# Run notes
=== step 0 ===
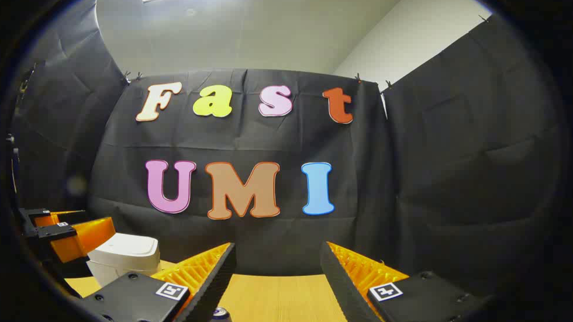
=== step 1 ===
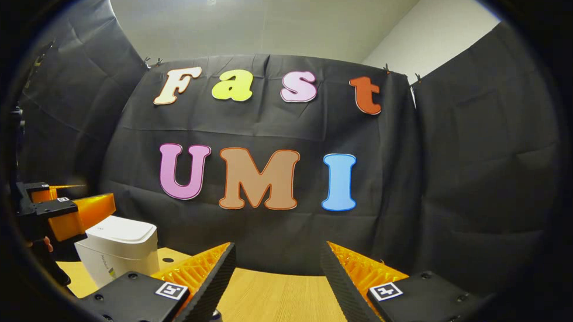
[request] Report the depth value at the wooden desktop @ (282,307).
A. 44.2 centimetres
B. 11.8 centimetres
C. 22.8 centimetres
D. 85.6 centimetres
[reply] A.
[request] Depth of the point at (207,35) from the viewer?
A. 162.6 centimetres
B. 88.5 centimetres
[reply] A.
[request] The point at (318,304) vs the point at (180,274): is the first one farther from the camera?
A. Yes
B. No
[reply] A.
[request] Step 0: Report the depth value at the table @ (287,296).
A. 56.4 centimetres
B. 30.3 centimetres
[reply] A.
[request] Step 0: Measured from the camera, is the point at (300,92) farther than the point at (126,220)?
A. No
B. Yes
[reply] B.
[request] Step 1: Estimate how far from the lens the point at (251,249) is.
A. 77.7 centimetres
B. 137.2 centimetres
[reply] A.
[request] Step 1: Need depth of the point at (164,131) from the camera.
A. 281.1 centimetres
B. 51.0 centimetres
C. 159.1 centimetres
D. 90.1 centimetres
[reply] D.
